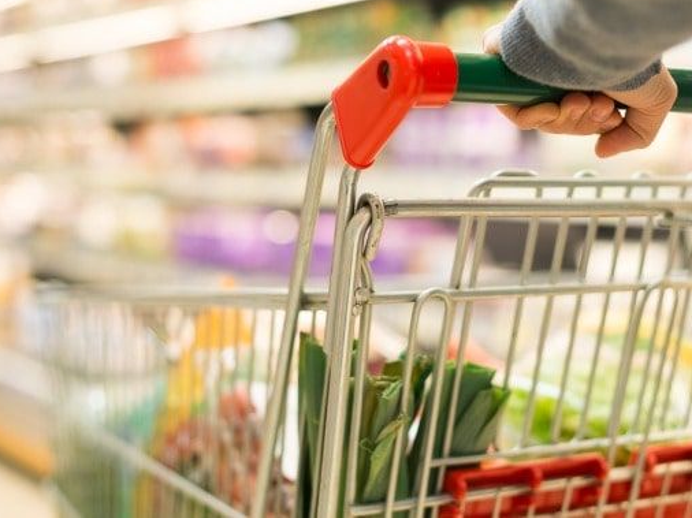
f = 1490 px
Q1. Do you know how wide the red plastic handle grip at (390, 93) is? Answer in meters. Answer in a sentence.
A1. The real-world width of the red plastic handle grip at (390, 93) is close to 0.043 meters.

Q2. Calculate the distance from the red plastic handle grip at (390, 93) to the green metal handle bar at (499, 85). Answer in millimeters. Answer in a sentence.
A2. In the real scene, the red plastic handle grip at (390, 93) and the green metal handle bar at (499, 85) are separated by 73 millimeters, point to point.

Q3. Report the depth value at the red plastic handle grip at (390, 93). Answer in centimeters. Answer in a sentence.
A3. Seen from the camera, the red plastic handle grip at (390, 93) lies at a depth of 93.1 centimeters.

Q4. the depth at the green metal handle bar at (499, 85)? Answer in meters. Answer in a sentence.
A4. Along the camera's viewing axis, the green metal handle bar at (499, 85) is 0.952 meters out.

